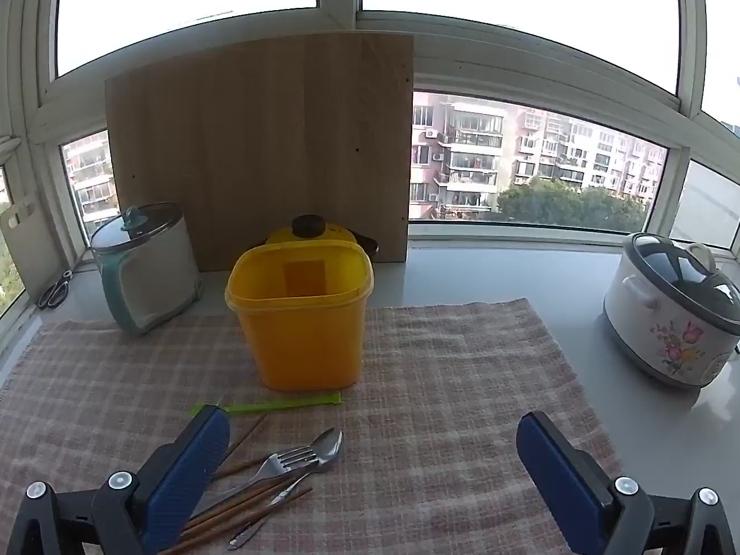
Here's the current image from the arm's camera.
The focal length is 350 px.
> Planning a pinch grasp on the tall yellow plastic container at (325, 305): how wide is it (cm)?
approximately 12 cm
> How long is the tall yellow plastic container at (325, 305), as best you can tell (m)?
approximately 0.17 m
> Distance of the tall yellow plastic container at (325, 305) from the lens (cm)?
approximately 31 cm
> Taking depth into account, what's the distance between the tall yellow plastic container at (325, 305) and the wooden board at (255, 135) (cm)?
approximately 37 cm
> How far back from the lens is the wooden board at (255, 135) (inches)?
approximately 20 in
